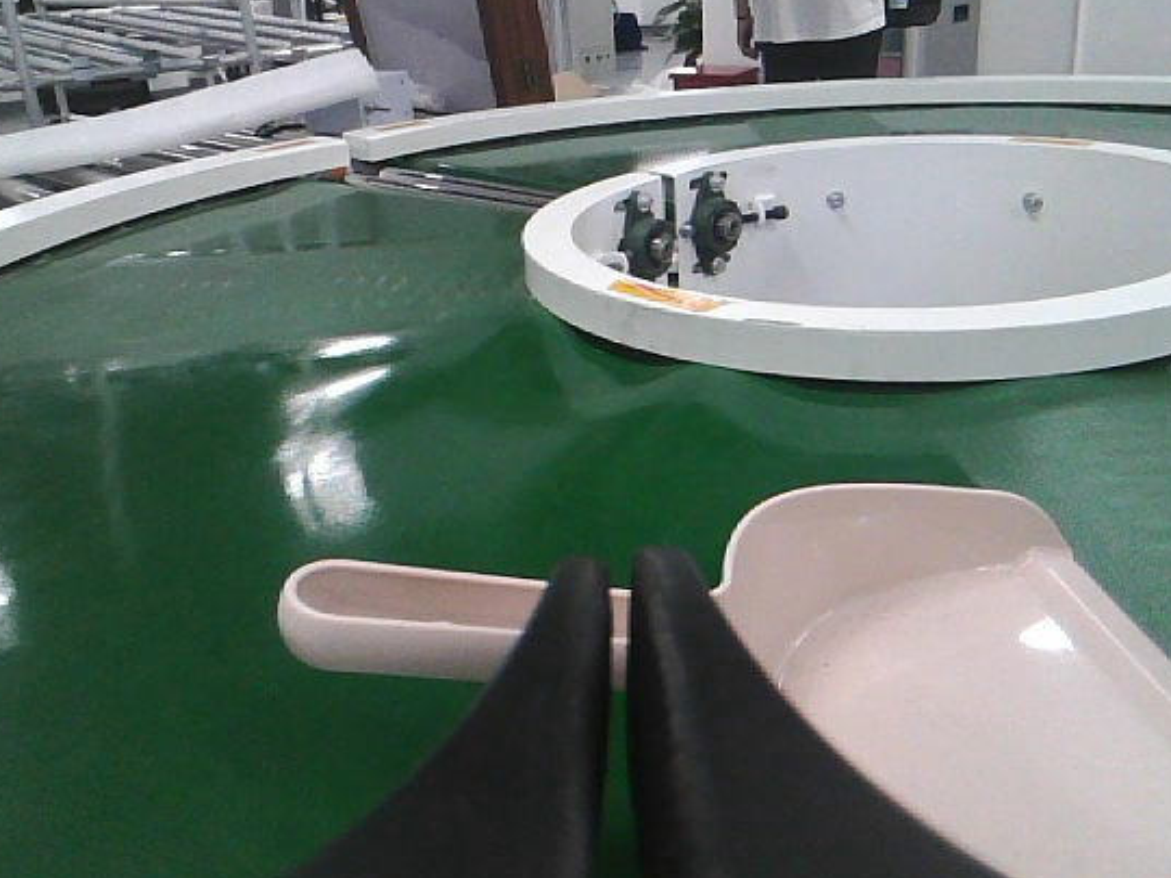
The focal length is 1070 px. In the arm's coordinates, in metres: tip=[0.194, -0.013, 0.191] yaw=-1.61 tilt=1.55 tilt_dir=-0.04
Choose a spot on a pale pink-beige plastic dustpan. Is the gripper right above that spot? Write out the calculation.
Pale pink-beige plastic dustpan: pixel (992, 686)
Where the gripper would land: (623, 626)
Gap right in the picture ≈ 0.120 m
Gap up in the picture ≈ 0.196 m (as if seen from straight overhead; perspective puts the point's pixel below the landing spot)
Picture right, in the arm's axes = (cos(yaw), sin(yaw)) = (cos(-1.61), sin(-1.61)) = (-0.039, -0.999)
Picture up, in the arm's axes = (-sin(yaw), cos(yaw)) = (0.999, -0.039)
Move = gap right × picture right + gap up × picture up = 0.120 × (-0.039, -0.999) + 0.196 × (0.999, -0.039) = (0.191, -0.128) m
Target = tip + move = (0.194, -0.013) + (0.191, -0.128) = (0.385, -0.141) m
Distance to move = √(0.191² + (-0.128)²) = 0.230 m
Lined up (within 0.02 m)? 0.230 ≥ 0.02, so no
